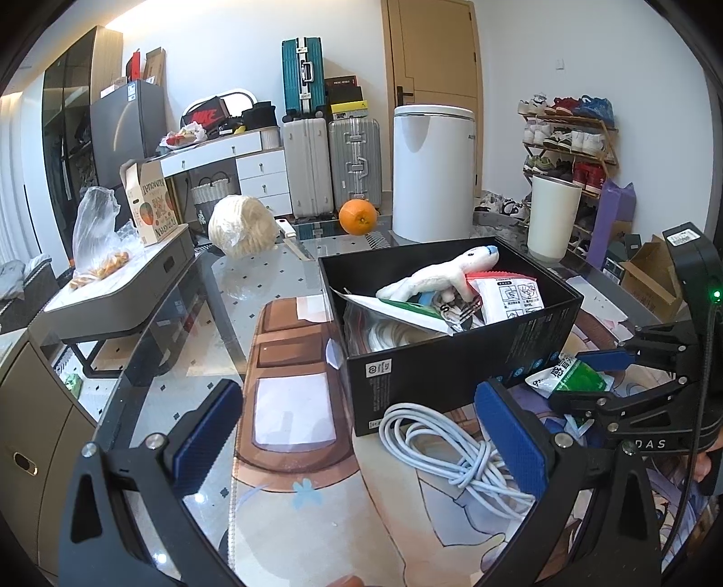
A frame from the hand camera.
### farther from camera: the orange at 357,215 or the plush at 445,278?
The orange.

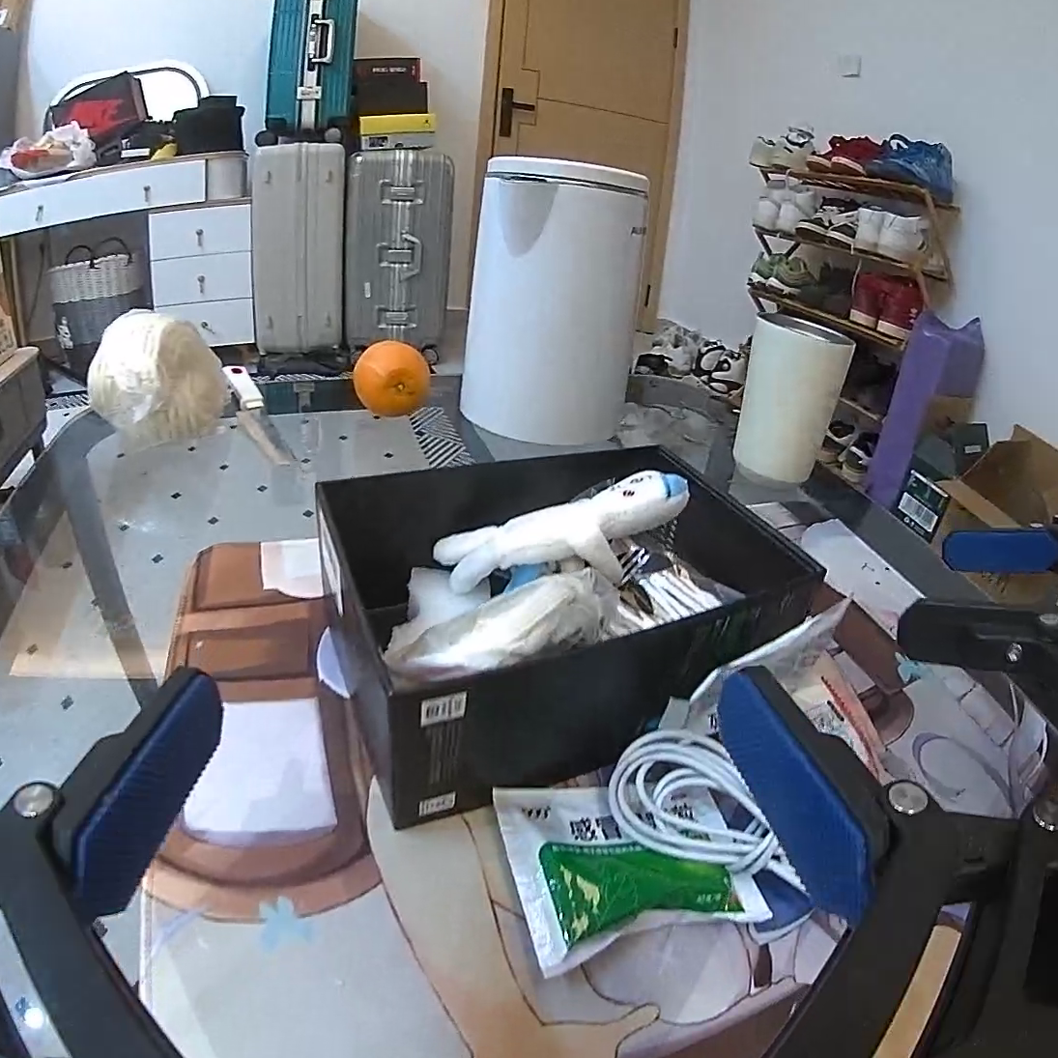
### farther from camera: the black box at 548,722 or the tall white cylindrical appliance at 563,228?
The tall white cylindrical appliance.

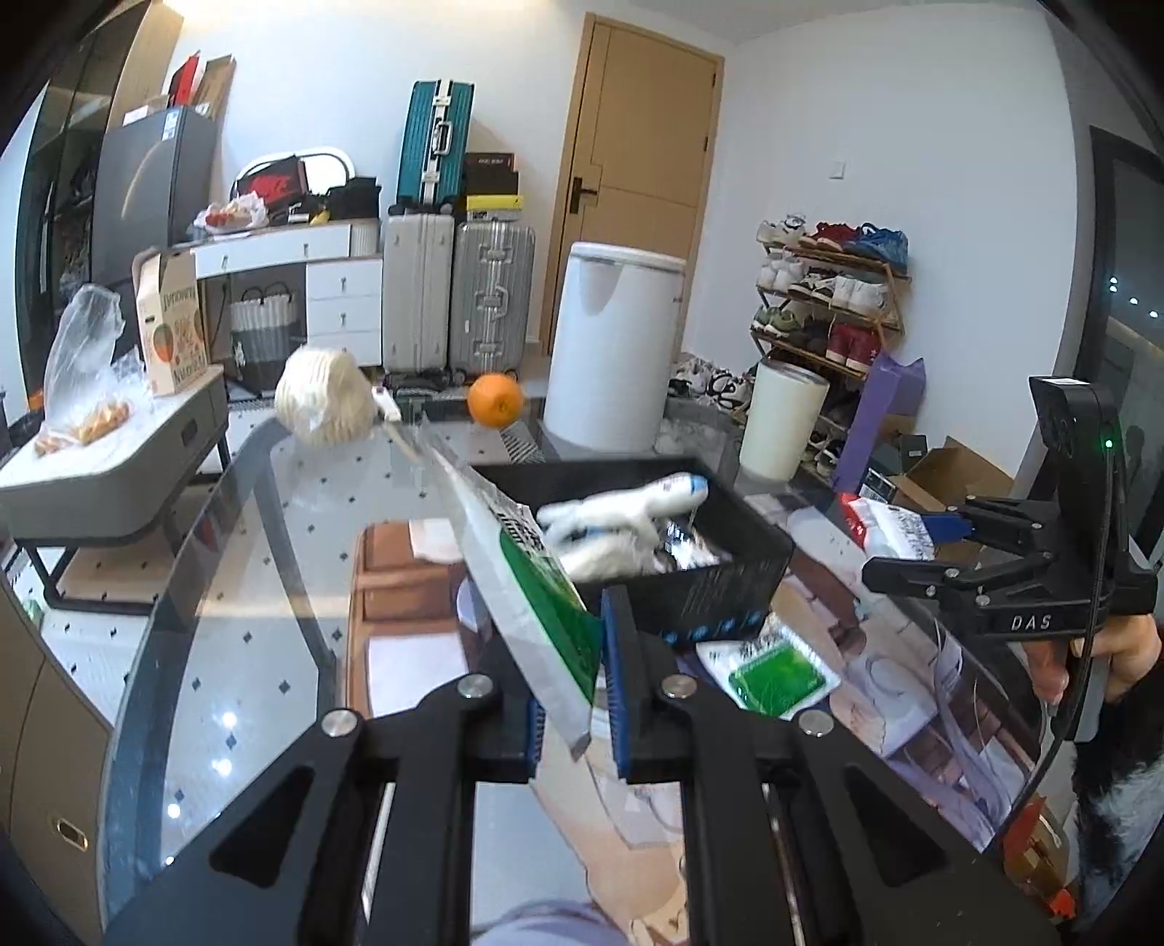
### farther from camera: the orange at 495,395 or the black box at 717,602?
The orange.

